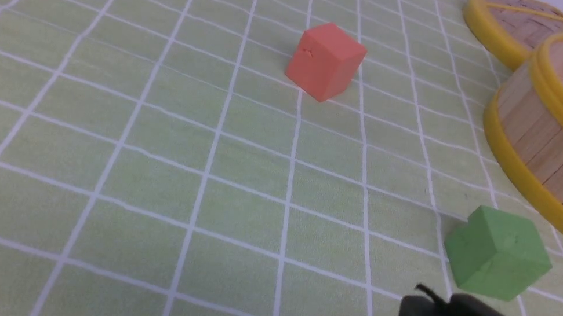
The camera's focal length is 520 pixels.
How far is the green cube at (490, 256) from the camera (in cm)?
28.1
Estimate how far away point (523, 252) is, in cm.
27.5
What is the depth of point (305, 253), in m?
0.271
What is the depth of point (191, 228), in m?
0.256
